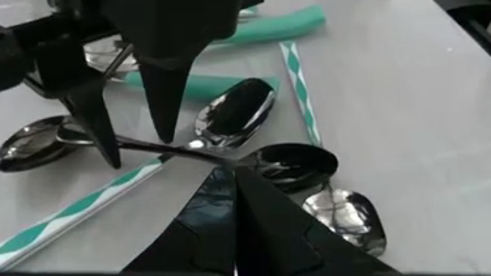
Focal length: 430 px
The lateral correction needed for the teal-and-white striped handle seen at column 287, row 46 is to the right.
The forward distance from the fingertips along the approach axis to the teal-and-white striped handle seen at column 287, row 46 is 21.6cm.
